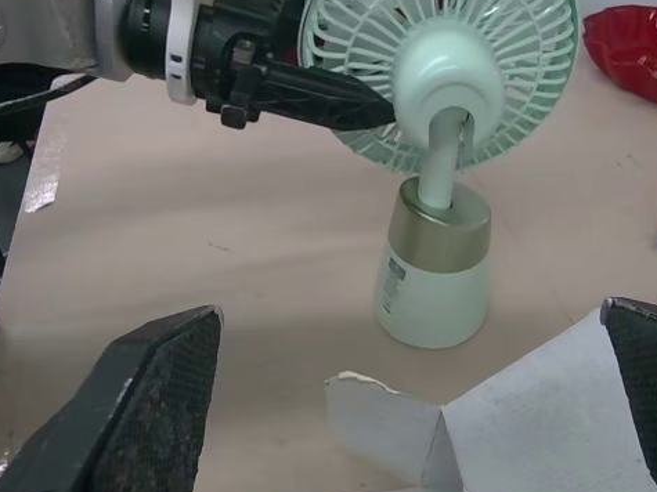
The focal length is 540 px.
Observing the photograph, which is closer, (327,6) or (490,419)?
(490,419)

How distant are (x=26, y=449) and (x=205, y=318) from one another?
1.43 inches

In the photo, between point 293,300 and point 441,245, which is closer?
point 441,245

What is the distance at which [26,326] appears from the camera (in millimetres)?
356

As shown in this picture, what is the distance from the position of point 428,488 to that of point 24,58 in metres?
0.28

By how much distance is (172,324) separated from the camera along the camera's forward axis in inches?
3.38

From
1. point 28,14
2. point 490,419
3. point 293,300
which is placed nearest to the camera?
point 490,419

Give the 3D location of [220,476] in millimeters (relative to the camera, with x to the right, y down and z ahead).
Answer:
(-56, 120, 280)

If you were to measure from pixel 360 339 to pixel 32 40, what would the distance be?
235mm

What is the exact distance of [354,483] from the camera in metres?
0.28

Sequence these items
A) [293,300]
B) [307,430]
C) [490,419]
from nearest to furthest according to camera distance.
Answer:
[490,419]
[307,430]
[293,300]

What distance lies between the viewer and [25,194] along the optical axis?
457 mm

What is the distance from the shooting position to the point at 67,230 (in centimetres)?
42.7

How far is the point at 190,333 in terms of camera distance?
8.6 centimetres

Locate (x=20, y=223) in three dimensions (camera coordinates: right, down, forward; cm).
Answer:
(-23.6, -1.7, 43.1)

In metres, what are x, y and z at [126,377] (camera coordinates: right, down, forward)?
(-0.025, 0.017, 0.069)

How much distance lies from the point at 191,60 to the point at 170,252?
7.13 inches

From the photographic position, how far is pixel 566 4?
0.26 m

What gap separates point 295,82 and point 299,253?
0.17 metres

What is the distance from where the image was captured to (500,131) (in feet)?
0.98

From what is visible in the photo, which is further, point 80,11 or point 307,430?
point 307,430

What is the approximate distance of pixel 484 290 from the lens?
1.114 feet

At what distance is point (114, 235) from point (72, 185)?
81mm
